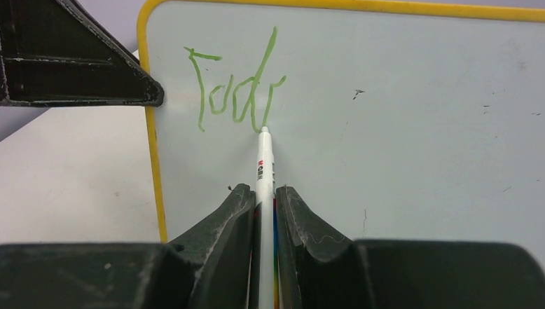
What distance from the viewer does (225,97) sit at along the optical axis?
196mm

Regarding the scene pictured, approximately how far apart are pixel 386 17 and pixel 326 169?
97mm

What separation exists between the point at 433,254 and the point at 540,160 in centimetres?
20.6

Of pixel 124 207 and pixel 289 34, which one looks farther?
pixel 124 207

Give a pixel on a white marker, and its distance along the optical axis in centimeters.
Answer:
(263,169), 15.5 centimeters

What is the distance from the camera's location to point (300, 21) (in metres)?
0.173

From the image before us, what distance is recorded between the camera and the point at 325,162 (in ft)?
0.665

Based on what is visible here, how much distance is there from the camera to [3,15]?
146 mm

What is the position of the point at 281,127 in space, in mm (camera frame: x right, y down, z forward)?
(6, -18, 198)

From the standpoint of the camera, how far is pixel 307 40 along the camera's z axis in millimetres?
177

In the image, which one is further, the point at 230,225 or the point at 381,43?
the point at 381,43

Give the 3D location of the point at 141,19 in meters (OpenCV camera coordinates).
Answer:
(-0.079, -0.082, 0.182)

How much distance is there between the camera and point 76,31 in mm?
164

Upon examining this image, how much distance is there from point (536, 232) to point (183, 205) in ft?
0.798

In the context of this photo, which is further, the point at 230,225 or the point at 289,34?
the point at 289,34

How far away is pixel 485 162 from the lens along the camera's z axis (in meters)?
0.185

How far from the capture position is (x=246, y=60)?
0.185 m

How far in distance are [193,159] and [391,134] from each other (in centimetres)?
13.4
